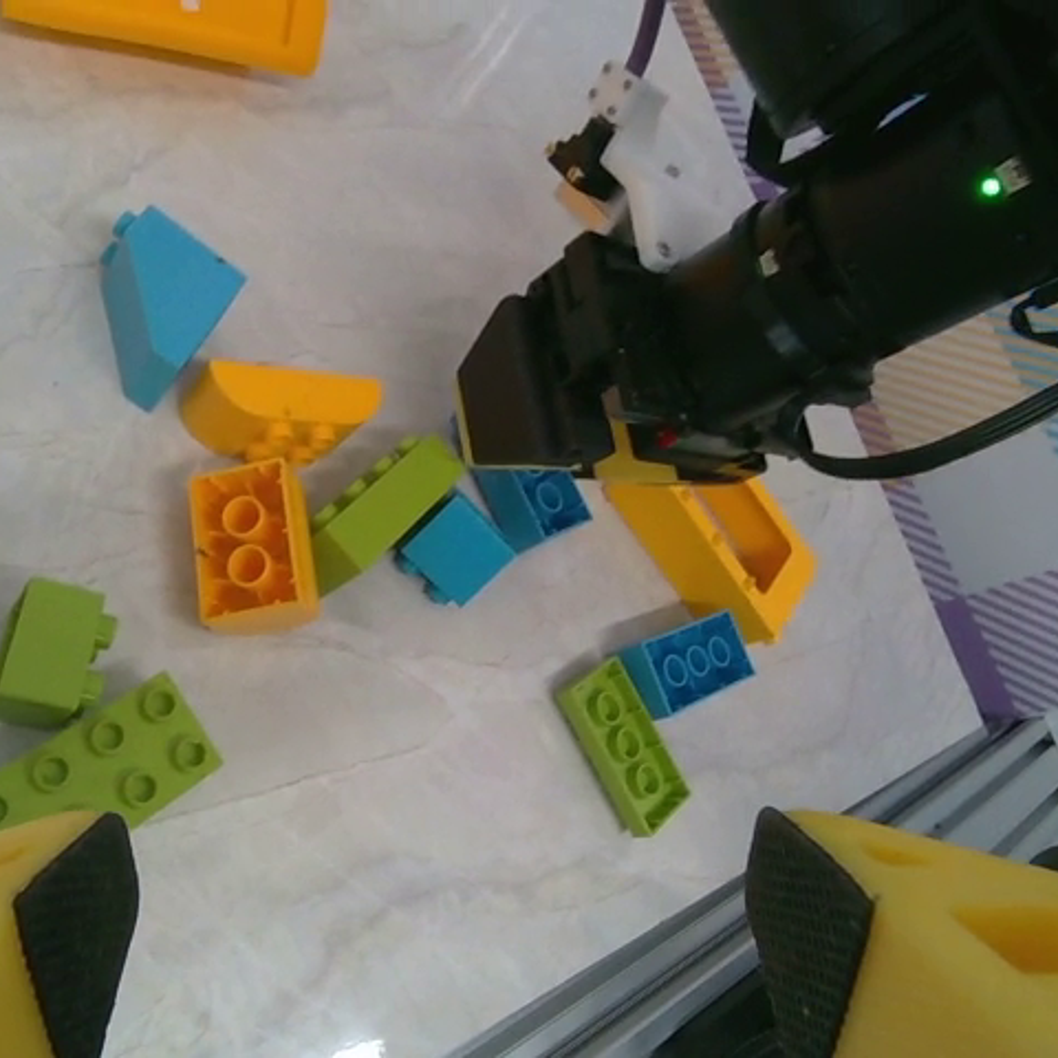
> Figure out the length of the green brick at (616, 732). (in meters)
0.06
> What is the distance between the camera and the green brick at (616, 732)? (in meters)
0.34
